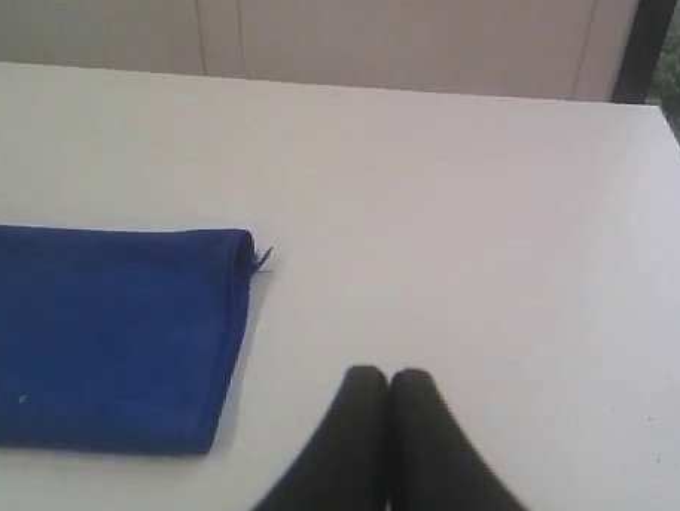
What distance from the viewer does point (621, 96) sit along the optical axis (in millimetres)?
871

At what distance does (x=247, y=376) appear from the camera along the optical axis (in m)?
0.454

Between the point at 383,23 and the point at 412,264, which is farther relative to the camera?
the point at 383,23

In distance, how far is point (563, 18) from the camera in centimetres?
80.2

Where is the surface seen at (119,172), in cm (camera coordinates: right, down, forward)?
(-17.9, -6.8, 61.2)

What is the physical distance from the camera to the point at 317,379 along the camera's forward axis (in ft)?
1.489

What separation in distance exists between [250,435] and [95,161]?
0.308 metres

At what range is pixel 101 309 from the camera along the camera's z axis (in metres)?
0.475

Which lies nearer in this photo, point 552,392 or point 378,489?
point 378,489

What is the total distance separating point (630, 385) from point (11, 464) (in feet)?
1.182

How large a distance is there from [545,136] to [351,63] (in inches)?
10.11

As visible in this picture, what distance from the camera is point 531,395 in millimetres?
450

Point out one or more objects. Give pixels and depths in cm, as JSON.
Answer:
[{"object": "blue towel", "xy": [69, 335], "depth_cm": 45.6}]

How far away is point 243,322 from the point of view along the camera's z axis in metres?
0.482

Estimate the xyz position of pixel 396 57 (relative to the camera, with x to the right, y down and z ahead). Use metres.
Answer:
(0.065, -0.227, 0.833)

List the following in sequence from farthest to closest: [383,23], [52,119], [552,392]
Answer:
[383,23] > [52,119] > [552,392]

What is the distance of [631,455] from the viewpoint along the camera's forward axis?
1.375 ft

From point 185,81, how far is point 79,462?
436mm
